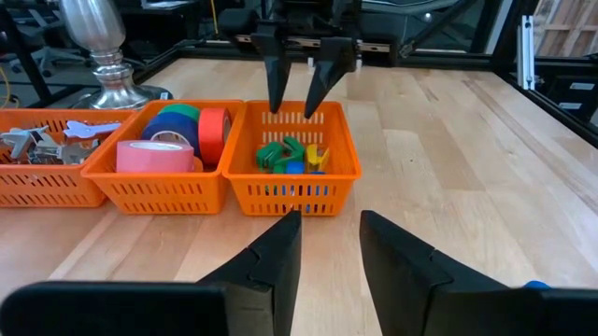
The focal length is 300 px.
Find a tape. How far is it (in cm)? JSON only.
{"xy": [153, 155], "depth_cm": 26.0}
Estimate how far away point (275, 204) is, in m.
0.28
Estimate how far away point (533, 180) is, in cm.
35.1
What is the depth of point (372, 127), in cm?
45.0
